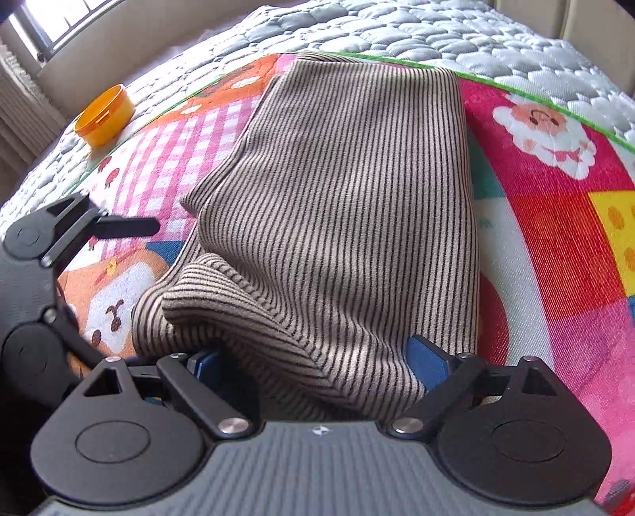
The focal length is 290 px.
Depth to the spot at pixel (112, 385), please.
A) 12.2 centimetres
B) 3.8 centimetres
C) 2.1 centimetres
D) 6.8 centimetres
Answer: D
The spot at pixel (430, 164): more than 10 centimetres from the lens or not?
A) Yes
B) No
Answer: A
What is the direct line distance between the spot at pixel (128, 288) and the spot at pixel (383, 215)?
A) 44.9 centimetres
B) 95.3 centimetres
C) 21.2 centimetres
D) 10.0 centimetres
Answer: C
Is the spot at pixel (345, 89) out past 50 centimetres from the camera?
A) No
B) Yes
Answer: A
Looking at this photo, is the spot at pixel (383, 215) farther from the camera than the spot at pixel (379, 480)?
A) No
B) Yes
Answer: B
